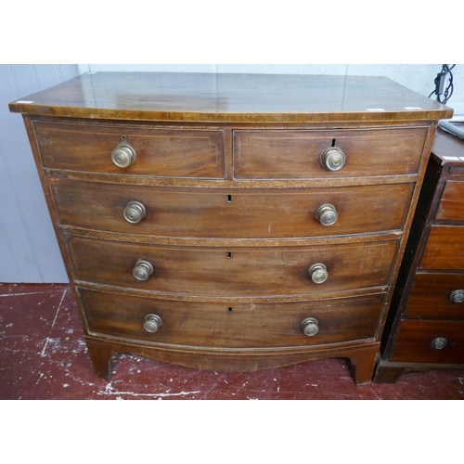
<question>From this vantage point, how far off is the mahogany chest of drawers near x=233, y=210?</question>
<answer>1.57 m</answer>
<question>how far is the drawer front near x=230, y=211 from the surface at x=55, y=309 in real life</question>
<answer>1.06 m</answer>
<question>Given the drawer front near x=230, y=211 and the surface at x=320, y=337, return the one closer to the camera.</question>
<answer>The drawer front near x=230, y=211</answer>
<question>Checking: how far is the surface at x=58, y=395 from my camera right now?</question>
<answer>1.94 m</answer>
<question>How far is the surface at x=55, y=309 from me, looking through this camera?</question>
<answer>2.32 m</answer>
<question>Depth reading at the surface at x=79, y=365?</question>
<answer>2.06 m</answer>
